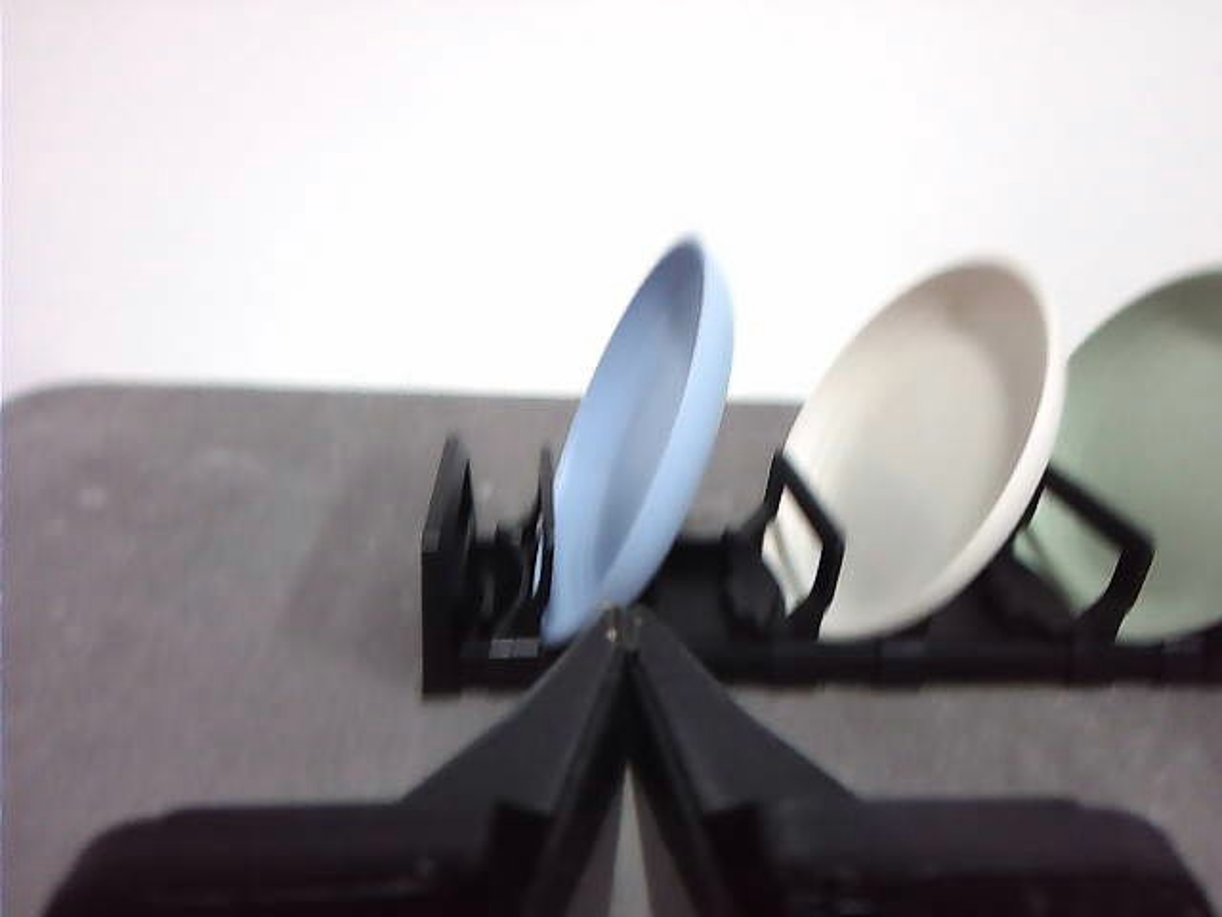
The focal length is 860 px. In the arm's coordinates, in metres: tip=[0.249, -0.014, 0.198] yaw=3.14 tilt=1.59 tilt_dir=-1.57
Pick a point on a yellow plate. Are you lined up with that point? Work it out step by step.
Yellow plate: at (930, 446)
Where the gripper would land if it went straight down: below the image
Error right in the image ~ 0.163 m
Error up in the image ~ 0.321 m
Image right, in the arm's axes = (cos(yaw), sin(yaw)) = (cos(3.14), sin(3.14)) = (-1.000, 0.002)
Image up, in the arm's axes = (-sin(yaw), cos(yaw)) = (-0.002, -1.000)
Move = error right * image right + error up * image up = 0.163 * (-1.000, 0.002) + 0.321 * (-0.002, -1.000) = (-0.164, -0.321) m
Goal = tip + move = (0.249, -0.014) + (-0.164, -0.321) = (0.085, -0.335) m
Length of the move = sqrt((-0.164)**2 + (-0.321)**2) = 0.360 m
Lined up (within 0.02 m)? 0.360 >= 0.02, so no
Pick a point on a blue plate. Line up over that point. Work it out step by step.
Blue plate: at (644, 440)
Where the gripper would land if it went straight down: below the image
Error right in the image ~ 0.016 m
Error up in the image ~ 0.347 m
Image right, in the arm's axes = (cos(yaw), sin(yaw)) = (cos(3.14), sin(3.14)) = (-1.000, 0.002)
Image up, in the arm's axes = (-sin(yaw), cos(yaw)) = (-0.002, -1.000)
Move = error right * image right + error up * image up = 0.016 * (-1.000, 0.002) + 0.347 * (-0.002, -1.000) = (-0.017, -0.347) m
Goal = tip + move = (0.249, -0.014) + (-0.017, -0.347) = (0.232, -0.361) m
Length of the move = sqrt((-0.017)**2 + (-0.347)**2) = 0.347 m
Lined up to begin with (within 0.02 m)? 0.347 >= 0.02, so no
